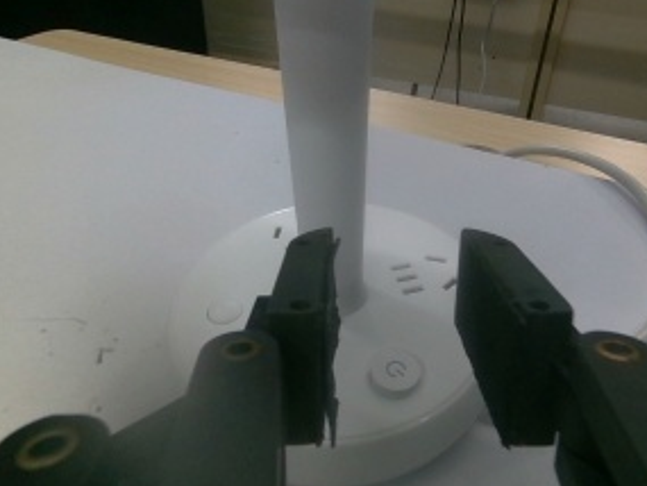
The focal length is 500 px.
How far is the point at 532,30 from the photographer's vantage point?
122.1 cm

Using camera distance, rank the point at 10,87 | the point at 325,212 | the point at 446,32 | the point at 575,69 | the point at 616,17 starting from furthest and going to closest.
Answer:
the point at 446,32
the point at 575,69
the point at 616,17
the point at 10,87
the point at 325,212

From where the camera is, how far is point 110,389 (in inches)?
7.24

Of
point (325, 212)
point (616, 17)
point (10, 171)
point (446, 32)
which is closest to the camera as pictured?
point (325, 212)

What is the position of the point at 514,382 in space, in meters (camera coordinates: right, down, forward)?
(0.030, 0.022, 0.075)

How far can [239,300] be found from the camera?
0.173m

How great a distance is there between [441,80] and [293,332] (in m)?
1.458

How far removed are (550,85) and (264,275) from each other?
1.334m

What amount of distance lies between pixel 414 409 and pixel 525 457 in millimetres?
48

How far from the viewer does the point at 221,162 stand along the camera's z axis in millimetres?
308

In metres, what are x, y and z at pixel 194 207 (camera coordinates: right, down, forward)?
(-0.069, -0.019, 0.271)

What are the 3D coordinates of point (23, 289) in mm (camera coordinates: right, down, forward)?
(-133, 21, 228)

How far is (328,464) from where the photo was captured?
13.6 centimetres

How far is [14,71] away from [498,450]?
48.2 centimetres

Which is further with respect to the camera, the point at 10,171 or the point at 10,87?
the point at 10,87

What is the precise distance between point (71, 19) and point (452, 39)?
3.027 ft

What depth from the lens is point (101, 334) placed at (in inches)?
8.03

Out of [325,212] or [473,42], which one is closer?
[325,212]

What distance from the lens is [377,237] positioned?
197 mm

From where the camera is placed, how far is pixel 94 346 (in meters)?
0.200

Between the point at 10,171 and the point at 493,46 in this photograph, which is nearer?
the point at 10,171

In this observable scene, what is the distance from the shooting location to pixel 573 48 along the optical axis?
120.4cm

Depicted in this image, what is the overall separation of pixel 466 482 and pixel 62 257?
0.670 ft
